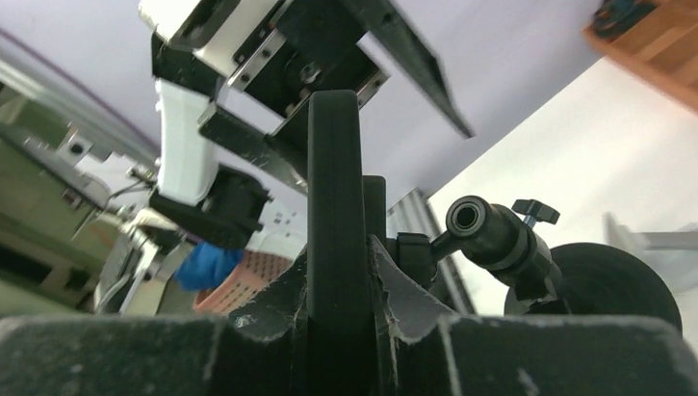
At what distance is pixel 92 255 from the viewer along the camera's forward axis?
15.958 feet

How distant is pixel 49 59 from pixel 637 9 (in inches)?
37.44

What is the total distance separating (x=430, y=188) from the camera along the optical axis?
35.98 inches

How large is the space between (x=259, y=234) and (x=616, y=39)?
0.631 metres

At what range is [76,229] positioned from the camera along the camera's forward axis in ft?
15.362

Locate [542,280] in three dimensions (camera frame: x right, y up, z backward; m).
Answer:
(0.149, -0.064, -0.319)

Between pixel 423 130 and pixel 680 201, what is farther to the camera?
pixel 423 130

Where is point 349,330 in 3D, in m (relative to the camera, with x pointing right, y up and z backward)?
(0.000, -0.027, -0.085)

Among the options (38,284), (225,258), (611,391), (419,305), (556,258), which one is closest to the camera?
(611,391)

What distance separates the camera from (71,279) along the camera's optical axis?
4859 mm

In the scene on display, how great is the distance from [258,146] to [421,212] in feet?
2.076

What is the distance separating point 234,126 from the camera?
253 millimetres

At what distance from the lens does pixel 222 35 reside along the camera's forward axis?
9.56 inches

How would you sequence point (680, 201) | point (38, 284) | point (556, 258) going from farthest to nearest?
point (38, 284) → point (680, 201) → point (556, 258)

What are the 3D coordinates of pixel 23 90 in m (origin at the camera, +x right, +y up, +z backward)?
(-0.544, 0.180, -0.687)

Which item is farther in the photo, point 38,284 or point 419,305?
point 38,284

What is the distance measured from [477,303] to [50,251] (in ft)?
17.899

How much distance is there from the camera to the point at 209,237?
1.740ft

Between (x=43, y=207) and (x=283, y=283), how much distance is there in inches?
216.85

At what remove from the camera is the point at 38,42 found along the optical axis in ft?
2.203

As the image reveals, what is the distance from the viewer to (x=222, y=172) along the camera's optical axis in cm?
52.3

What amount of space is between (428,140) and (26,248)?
5.400 meters

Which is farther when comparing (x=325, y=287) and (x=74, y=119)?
(x=74, y=119)
